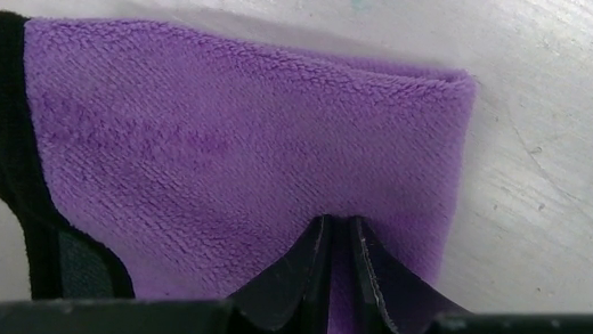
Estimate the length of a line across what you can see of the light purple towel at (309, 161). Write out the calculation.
Actual size ~ 13.7 cm
Endpoints: (40, 158), (459, 164)
Apparent size = sqrt((459 - 40)**2 + (164 - 158)**2) = 419 px
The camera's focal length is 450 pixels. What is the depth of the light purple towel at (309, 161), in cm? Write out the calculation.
Distance = focal length * actual size / apparent size = 450 * 13.7 / 419 = 14.7 cm
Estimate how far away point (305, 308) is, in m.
0.080
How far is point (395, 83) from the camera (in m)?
0.129
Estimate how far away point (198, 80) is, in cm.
13.8
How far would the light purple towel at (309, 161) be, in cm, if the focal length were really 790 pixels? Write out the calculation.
Distance = focal length * actual size / apparent size = 790 * 13.7 / 419 = 25.8 cm
